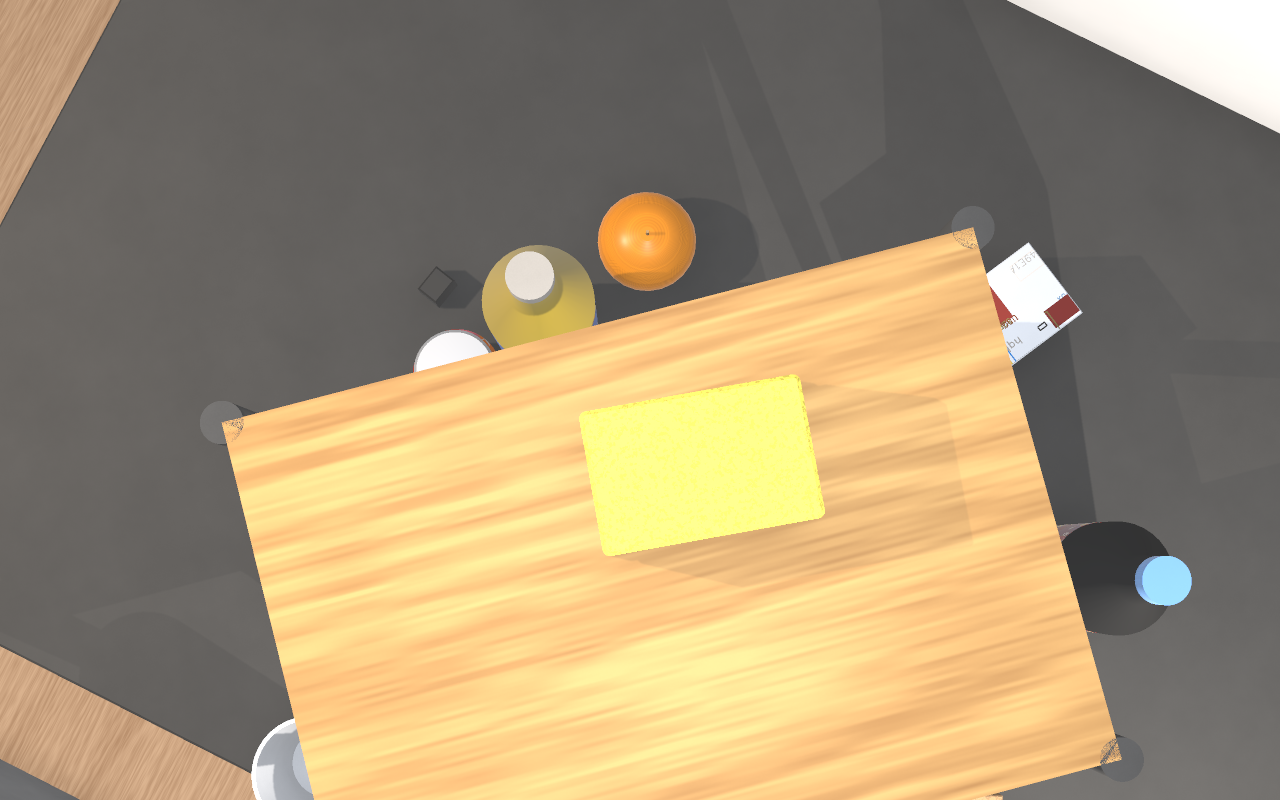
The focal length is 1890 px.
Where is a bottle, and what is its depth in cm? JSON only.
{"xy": [537, 296], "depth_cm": 115.7}
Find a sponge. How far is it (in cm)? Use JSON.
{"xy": [701, 465], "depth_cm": 89.8}
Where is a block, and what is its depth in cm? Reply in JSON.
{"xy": [437, 286], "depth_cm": 143.4}
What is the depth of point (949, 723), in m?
0.920
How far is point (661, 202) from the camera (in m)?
1.408
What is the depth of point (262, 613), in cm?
143.9
